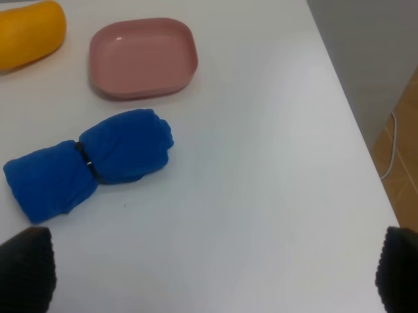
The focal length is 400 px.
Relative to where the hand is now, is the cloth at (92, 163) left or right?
Left
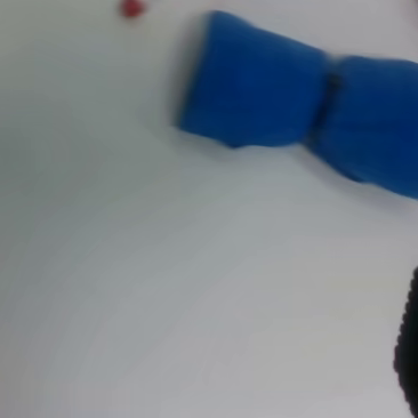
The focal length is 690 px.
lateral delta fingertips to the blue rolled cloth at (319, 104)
Right by 11.5 centimeters
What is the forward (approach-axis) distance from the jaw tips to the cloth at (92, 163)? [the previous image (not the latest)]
Roughly 26.1 centimeters
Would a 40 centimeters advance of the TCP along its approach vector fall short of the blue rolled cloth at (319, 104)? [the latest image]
No
